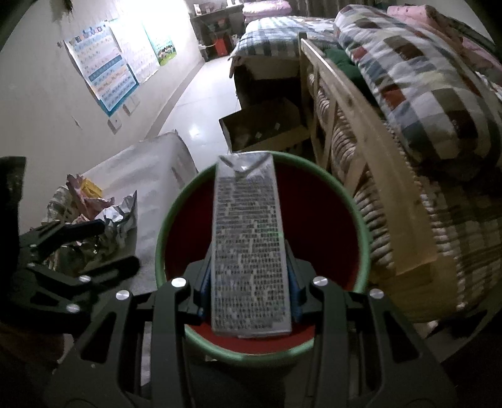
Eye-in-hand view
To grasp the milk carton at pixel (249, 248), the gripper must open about 4cm.
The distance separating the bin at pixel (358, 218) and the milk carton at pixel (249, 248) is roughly 15cm.
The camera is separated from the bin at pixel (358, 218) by 18cm.
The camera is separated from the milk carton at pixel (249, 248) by 9cm.
